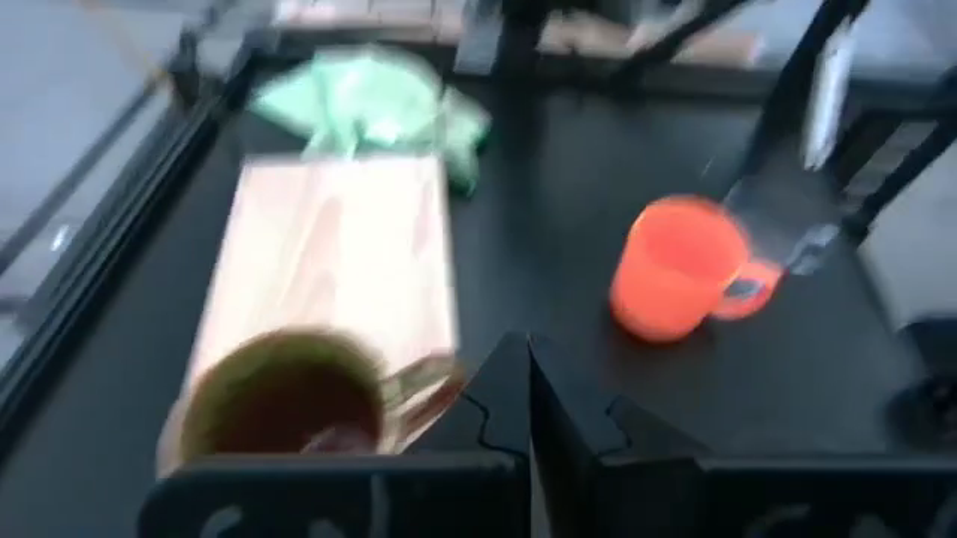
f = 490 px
If the mug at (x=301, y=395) and the orange cup traded places in a tray, with the mug moving to where the orange cup is, which way in the image would the mug move, right or left?
right
If this image were shown on a transparent display and viewed from its front, is the orange cup to the left or right of the mug?
right
Viewed upside down, would the orange cup look higher in the photo than the mug?
no
With y measured upward from the image's bottom edge, is the y of the orange cup less than the y of the handle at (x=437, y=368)?
no
